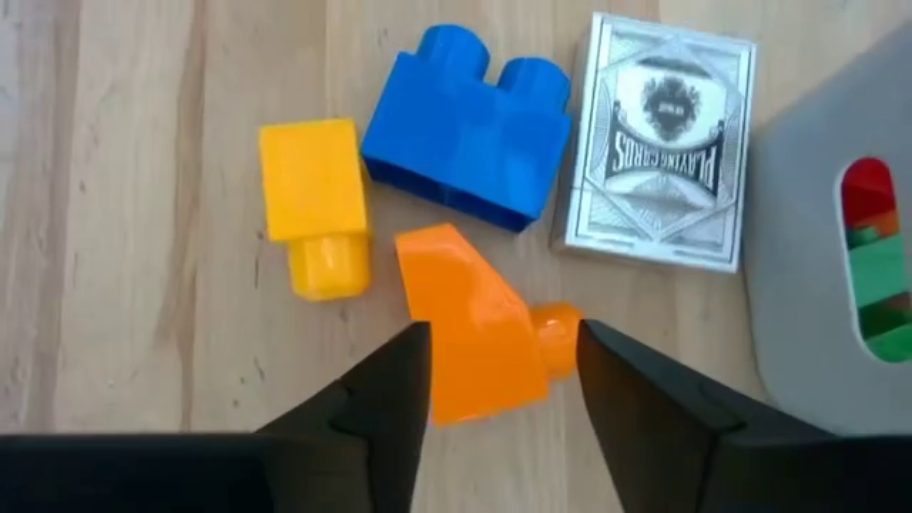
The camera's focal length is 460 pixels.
Input: In this image, would the orange plastic brick at pixel x=308, y=150 be right or left of the blue plastic brick at pixel x=463, y=143?
Output: left
Input: Does the gripper overshoot the orange plastic brick at pixel x=308, y=150 with its fingertips when it advances 87 millimetres in its pointing direction?
Output: yes
